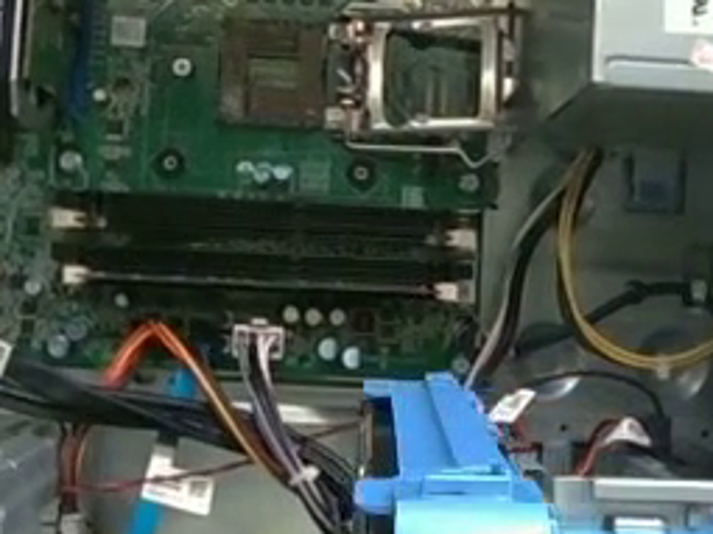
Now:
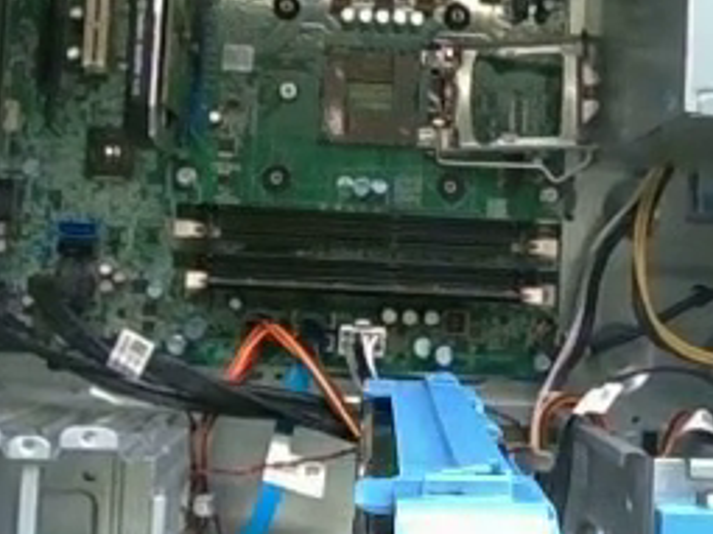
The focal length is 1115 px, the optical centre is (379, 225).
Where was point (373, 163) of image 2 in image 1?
[276, 147]
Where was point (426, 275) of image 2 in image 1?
[332, 269]
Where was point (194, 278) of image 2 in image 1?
[72, 272]
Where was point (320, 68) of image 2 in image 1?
[218, 43]
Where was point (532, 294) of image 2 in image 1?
[447, 291]
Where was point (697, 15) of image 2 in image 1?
out of view
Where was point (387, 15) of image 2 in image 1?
out of view
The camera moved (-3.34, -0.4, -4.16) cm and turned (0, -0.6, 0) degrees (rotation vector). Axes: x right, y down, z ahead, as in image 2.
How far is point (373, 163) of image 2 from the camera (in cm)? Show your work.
In image 1: (276, 147)
Lens distortion: small
Without the rotation = (276, 147) rotated by (0, 0.6, 0) degrees = (288, 147)
Shift in x = 288 − 373 = -85 px
Pixels from centre = 288 − 379 = -91 px
Depth = (focal length × move right − pixels from centre × move ahead) ÷ shift = (1115 × (-3.34) − (-91) × (-4.16)) ÷ (-85) = (-3724.1 − 378.56) ÷ (-85) = -4102.66 ÷ (-85) = 48.3 cm
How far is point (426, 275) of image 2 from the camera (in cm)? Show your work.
In image 1: (332, 269)
Lens distortion: small
Without the rotation = (332, 269) rotated by (0, 0.6, 0) degrees = (344, 269)
Shift in x = 344 − 426 = -82 px
Pixels from centre = 344 − 379 = -35 px
Depth = (focal length × move right − pixels from centre × move ahead) ÷ shift = (1115 × (-3.34) − (-35) × (-4.16)) ÷ (-82) = (-3724.1 − 145.6) ÷ (-82) = -3869.7 ÷ (-82) = 47.2 cm
